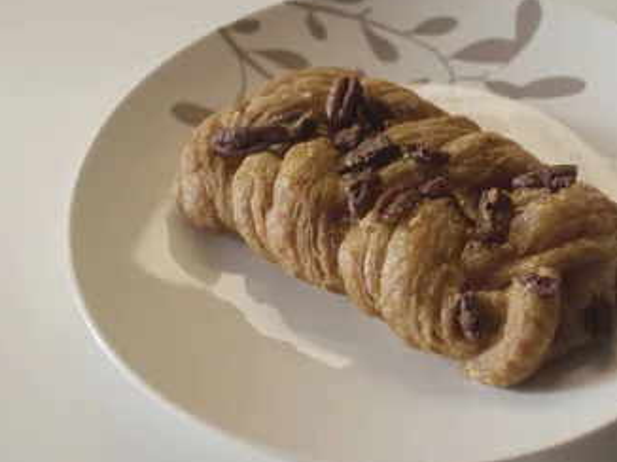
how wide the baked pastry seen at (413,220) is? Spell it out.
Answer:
six centimetres
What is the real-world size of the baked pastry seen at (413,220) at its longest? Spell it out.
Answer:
twelve centimetres
